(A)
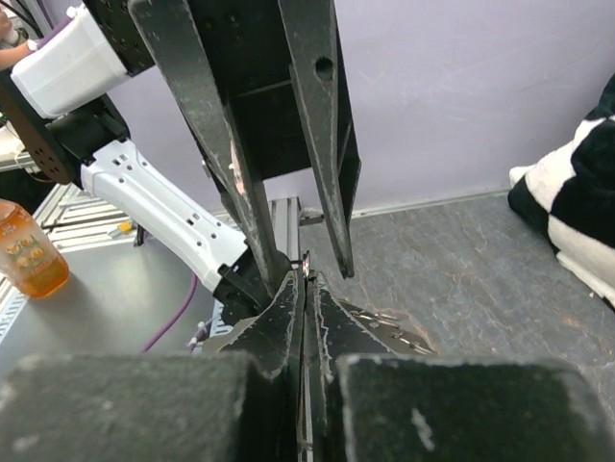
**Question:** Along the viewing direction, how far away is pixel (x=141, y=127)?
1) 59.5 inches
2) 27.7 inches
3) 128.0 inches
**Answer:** 2) 27.7 inches

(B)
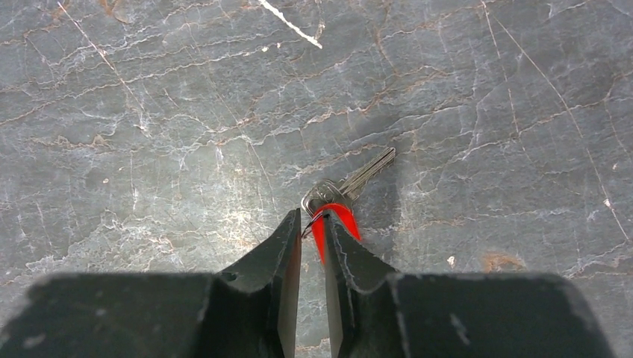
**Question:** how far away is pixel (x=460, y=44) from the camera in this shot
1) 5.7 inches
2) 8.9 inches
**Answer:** 1) 5.7 inches

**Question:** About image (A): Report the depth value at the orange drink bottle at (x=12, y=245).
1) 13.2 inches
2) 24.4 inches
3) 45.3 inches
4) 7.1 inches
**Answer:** 2) 24.4 inches

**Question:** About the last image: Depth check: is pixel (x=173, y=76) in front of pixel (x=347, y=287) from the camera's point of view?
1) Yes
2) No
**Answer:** 2) No

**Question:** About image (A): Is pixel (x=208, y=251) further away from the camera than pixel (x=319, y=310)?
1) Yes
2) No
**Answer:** 1) Yes

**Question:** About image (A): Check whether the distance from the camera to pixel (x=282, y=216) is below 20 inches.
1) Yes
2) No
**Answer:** 2) No

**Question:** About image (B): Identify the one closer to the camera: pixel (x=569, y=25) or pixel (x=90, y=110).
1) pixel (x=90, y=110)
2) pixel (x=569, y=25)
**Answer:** 2) pixel (x=569, y=25)

